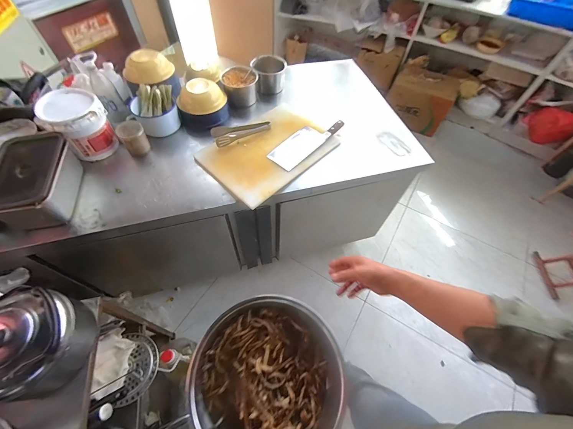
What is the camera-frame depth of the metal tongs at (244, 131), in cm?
102.6
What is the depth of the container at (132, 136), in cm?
94.8
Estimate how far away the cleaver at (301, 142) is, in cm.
101.9
